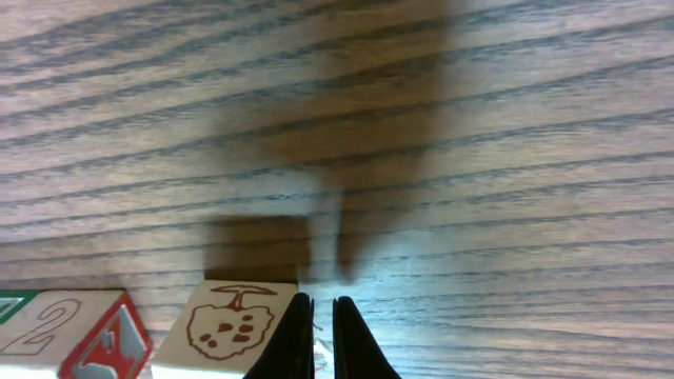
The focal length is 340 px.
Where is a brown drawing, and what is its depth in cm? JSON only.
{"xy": [228, 327], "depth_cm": 9.2}
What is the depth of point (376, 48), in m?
0.072
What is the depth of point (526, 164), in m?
0.081
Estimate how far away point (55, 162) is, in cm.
9.1
